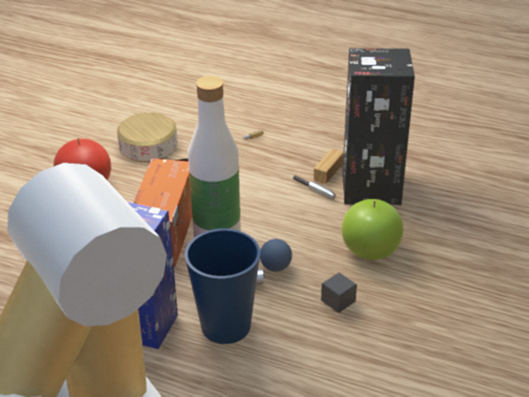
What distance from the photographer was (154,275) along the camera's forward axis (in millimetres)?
650

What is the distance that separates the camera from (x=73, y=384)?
71.3 cm

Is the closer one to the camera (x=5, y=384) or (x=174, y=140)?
(x=5, y=384)

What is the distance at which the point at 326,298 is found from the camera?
3.549 feet

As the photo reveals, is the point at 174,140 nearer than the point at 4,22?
Yes

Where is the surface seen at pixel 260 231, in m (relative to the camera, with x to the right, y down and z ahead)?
(-0.005, 0.042, 1.196)

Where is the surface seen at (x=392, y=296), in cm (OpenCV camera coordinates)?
(15.1, 11.6, 109.8)

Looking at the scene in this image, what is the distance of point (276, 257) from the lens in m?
1.108

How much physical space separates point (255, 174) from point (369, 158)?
179 mm

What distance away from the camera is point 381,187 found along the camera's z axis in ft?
3.997

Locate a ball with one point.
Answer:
(275, 255)

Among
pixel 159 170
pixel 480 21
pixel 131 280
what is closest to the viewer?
pixel 131 280

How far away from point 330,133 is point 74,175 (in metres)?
0.760

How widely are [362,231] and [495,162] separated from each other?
30.6 centimetres

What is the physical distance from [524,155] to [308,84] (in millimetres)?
361

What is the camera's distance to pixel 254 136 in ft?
4.467

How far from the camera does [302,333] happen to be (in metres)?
1.051

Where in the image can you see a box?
[377,124]

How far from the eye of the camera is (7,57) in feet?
5.135
